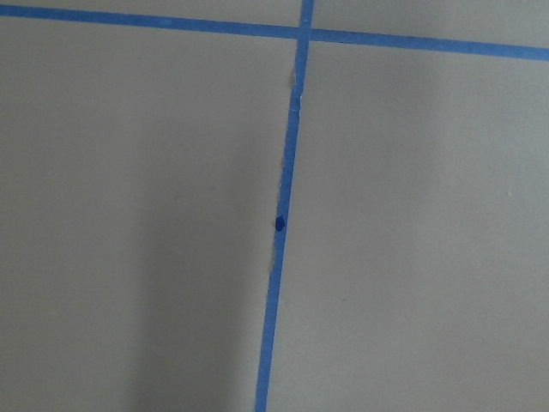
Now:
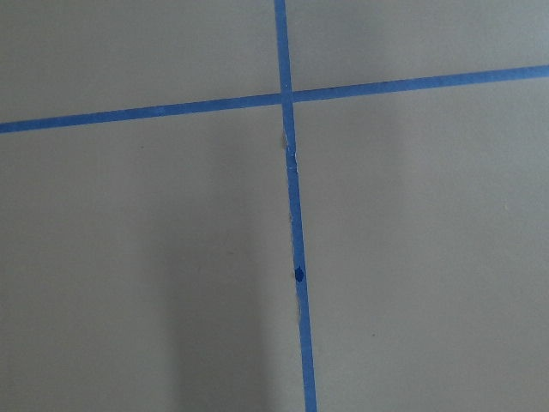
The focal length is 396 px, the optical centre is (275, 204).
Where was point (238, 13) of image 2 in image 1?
out of view
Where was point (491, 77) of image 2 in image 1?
[525, 54]
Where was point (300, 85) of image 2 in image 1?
[321, 23]
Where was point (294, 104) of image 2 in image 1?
[310, 42]
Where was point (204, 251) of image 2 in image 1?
[185, 181]
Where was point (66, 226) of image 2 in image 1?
[45, 127]
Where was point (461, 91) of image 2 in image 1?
[490, 62]
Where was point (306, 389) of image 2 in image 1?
[264, 341]
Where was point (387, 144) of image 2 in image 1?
[399, 104]
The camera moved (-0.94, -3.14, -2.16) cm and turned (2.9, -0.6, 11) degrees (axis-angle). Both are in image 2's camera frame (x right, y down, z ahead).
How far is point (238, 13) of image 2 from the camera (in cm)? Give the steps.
In image 1: out of view, so can't triangulate
Depth by eye: about 37.1 cm
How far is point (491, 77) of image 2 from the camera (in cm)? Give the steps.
In image 1: (525, 54)
Lens distortion: small
Without the rotation = (525, 54) rotated by (-2.9, 0.6, -11) degrees = (495, 31)
Parallax in y = 31 - 77 = -46 px
Pixels from centre = 31 - 204 = -173 px
Depth = (focal length * move down - pixels from centre * move ahead) / parallax = (396 * (-3.14) - (-173) * (-2.16)) / (-46) = (-1243.44 - 373.68) / (-46) = -1617.12 / (-46) = 35.2 cm
